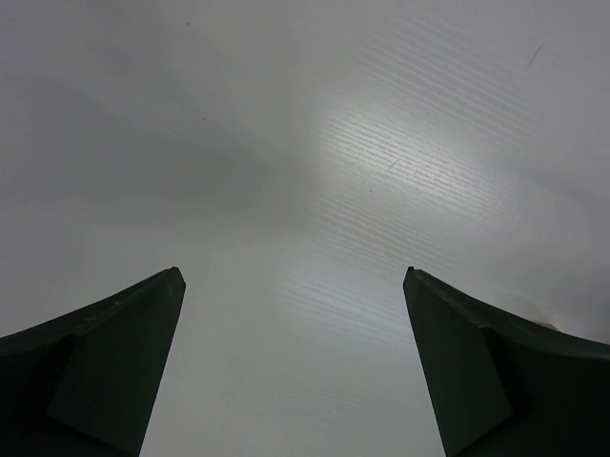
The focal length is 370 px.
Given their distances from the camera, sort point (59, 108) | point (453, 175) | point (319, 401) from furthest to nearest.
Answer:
1. point (319, 401)
2. point (453, 175)
3. point (59, 108)

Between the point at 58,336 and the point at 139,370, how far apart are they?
0.036 meters

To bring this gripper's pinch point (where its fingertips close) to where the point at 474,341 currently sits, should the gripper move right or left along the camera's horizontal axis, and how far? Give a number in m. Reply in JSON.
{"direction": "right", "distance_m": 0.045}

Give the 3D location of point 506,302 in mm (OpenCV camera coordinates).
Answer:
(160, 59, 299)

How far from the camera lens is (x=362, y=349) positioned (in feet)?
0.993

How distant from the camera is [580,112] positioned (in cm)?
24.8

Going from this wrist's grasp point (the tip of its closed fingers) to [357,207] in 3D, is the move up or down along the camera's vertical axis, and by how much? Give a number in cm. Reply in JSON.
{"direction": "up", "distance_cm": 3.4}

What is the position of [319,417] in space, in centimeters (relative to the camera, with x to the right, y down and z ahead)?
(1.0, 16.5, 32.4)

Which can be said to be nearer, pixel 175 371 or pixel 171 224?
pixel 171 224

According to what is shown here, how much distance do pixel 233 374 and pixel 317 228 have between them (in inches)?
5.55

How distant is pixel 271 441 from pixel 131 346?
0.273m

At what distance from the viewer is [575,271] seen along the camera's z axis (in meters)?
0.294

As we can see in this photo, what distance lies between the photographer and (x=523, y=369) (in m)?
0.066

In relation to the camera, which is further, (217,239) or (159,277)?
(217,239)

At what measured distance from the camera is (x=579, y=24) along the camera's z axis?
0.228 metres

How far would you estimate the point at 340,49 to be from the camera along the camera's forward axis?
0.222 m

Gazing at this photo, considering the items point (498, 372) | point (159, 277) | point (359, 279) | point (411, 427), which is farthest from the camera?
point (411, 427)

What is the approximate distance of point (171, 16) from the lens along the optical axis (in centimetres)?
20.8

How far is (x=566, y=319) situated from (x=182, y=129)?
0.336 metres

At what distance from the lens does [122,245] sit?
253 millimetres

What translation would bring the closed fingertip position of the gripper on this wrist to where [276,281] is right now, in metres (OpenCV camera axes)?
(-0.016, 0.020, 0.124)

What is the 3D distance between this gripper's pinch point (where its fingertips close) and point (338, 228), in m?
0.118

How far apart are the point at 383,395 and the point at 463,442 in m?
0.247

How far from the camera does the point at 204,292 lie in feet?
0.891

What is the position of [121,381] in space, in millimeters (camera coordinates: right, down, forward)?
(-50, 41, 100)

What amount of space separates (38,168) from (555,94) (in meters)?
0.335

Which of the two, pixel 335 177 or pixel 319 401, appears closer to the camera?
pixel 335 177
